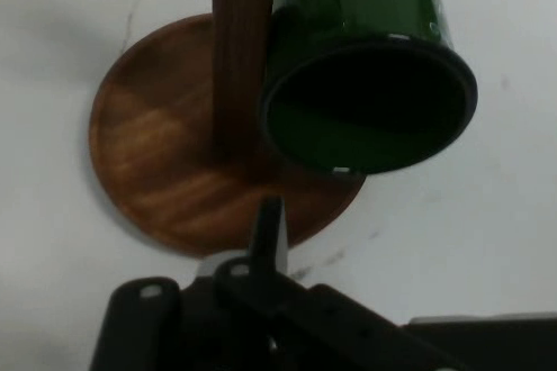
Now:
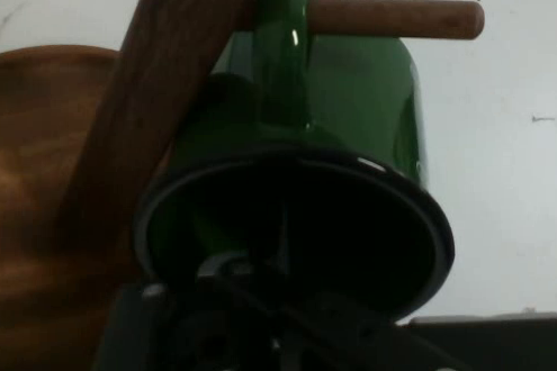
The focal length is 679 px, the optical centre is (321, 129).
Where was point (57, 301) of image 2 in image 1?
[232, 193]
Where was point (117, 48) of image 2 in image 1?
[210, 12]
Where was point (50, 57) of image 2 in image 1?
[169, 34]
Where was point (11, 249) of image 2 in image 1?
[192, 168]
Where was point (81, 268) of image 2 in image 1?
[240, 169]
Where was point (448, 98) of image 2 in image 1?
out of view
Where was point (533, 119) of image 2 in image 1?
out of view
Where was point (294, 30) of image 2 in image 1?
out of view
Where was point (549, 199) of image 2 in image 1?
out of view
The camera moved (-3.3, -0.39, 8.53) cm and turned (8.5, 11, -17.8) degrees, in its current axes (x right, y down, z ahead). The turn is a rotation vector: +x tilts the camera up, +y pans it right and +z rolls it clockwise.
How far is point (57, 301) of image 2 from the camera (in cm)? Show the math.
Same point in image 1: (232, 193)
Lens distortion: small
Without the rotation = (232, 193) rotated by (-8.5, -11, 17.8) degrees = (59, 247)
Parallax in y = 247 - 301 = -54 px
Pixels from centre = 247 - 129 = 118 px
Depth = (focal length * move down - pixels from centre * move ahead) / parallax = (679 * (-0.39) - 118 * 8.53) / (-54) = (-264.81 - 1006.54) / (-54) = -1271.35 / (-54) = 23.5 cm
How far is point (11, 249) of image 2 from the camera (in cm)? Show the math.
Same point in image 1: (192, 168)
Lens distortion: small
Without the rotation = (192, 168) rotated by (-8.5, -11, 17.8) degrees = (26, 209)
Parallax in y = 209 - 249 = -40 px
Pixels from centre = 209 - 129 = 80 px
Depth = (focal length * move down - pixels from centre * move ahead) / parallax = (679 * (-0.39) - 80 * 8.53) / (-40) = (-264.81 - 682.4) / (-40) = -947.21 / (-40) = 23.7 cm
